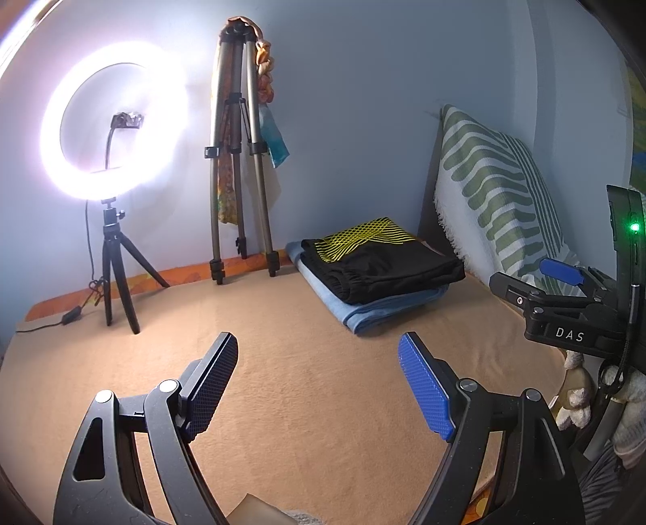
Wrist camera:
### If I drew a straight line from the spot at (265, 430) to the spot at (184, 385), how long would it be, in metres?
0.204 metres.

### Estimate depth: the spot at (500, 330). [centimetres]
35.9 centimetres.

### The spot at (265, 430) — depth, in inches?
8.9 inches.

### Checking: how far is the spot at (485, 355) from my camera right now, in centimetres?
31.4 centimetres.

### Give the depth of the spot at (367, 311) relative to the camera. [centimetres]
36.7 centimetres.

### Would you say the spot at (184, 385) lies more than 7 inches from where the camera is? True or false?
False.

